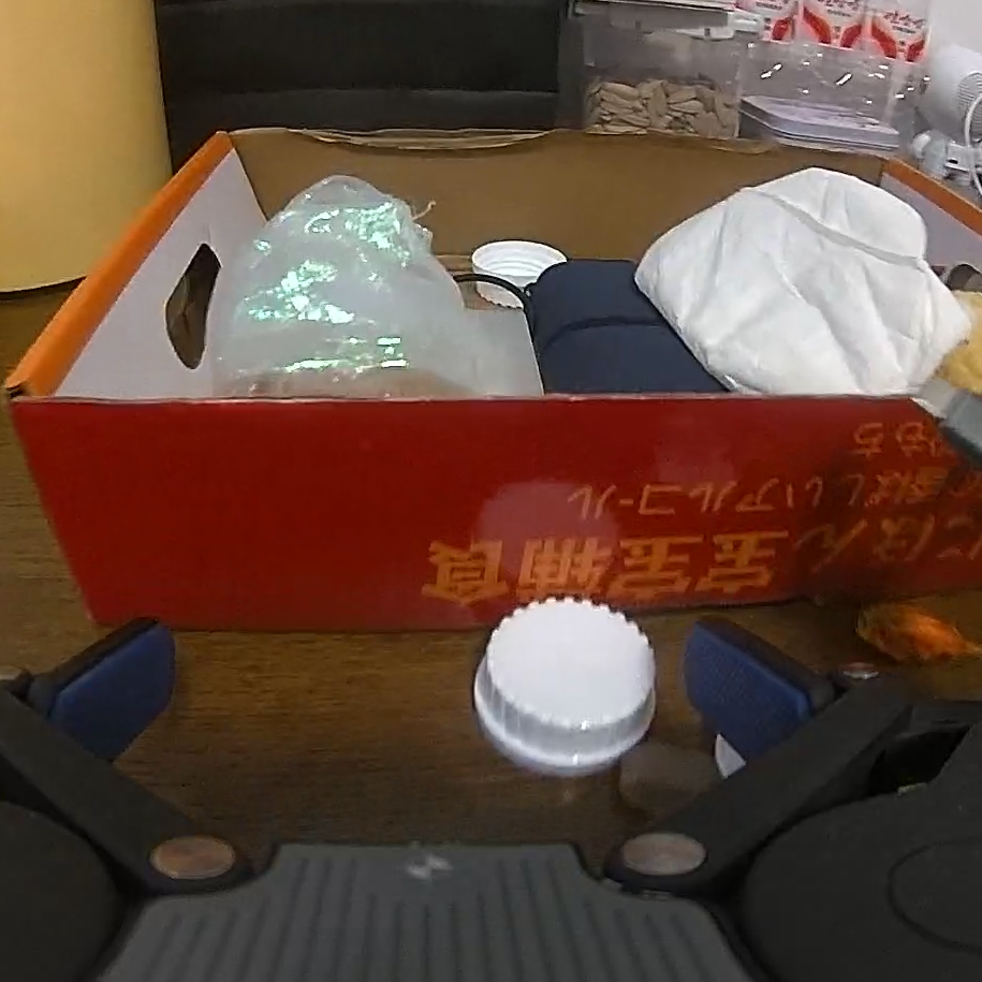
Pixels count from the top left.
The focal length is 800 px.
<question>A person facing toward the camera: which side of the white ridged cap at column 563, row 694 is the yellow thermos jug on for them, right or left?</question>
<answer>right</answer>
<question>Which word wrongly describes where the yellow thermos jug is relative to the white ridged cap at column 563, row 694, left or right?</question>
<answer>right</answer>
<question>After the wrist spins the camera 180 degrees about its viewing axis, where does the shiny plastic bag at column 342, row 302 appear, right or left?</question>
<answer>right</answer>
